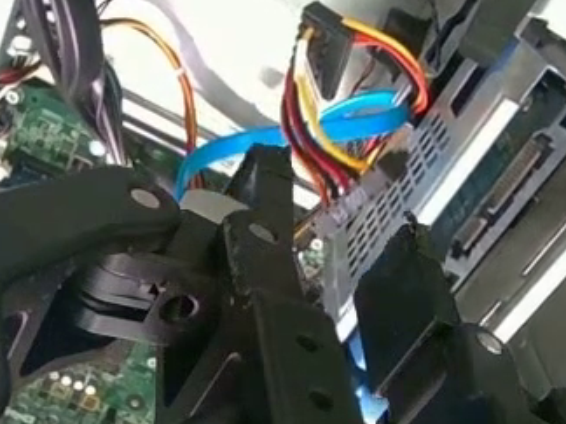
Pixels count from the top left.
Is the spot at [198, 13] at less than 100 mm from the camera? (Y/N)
N

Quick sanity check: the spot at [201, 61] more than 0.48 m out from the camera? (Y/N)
N

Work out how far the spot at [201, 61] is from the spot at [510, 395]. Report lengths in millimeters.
Roughly 252 mm

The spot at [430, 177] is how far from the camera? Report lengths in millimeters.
Roughly 197 mm

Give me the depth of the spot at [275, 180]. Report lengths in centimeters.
Roughly 13.8 cm

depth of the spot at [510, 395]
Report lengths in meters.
Roughly 0.103 m

